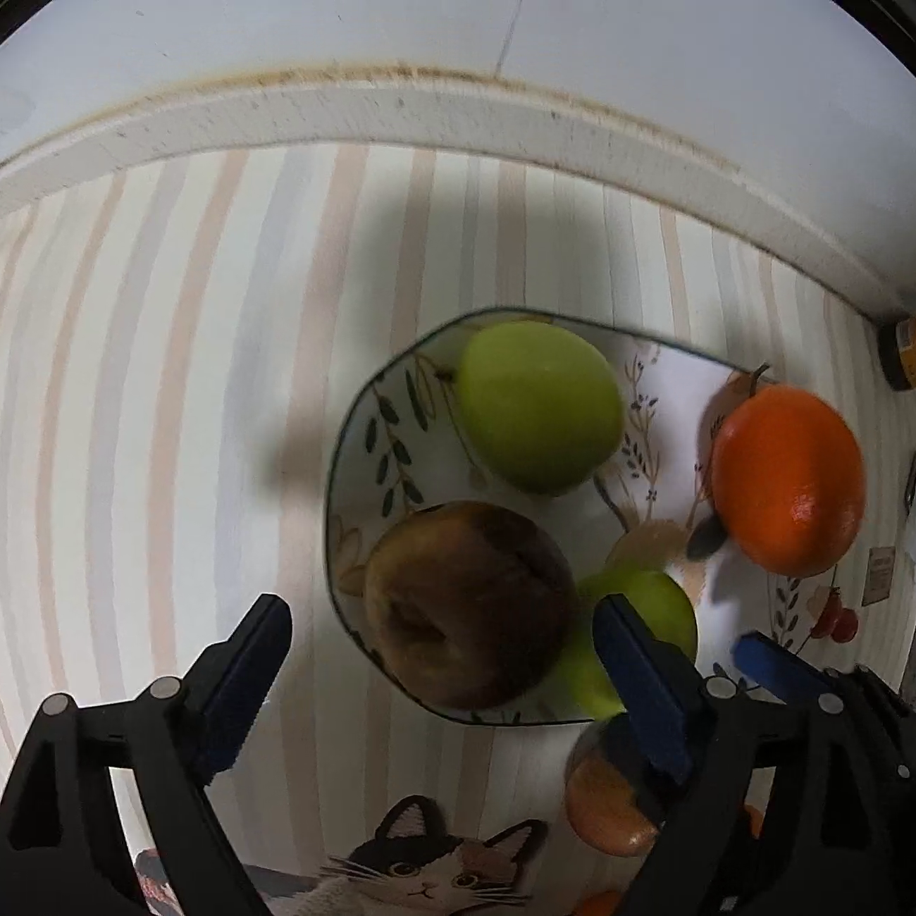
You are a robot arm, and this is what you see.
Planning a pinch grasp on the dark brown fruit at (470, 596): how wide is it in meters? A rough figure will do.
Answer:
Approximately 0.06 metres
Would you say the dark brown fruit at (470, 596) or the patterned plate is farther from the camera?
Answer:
The patterned plate
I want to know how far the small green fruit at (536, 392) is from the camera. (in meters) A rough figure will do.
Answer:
Approximately 0.12 metres
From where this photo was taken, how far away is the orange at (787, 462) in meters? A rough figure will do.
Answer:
Approximately 0.12 metres
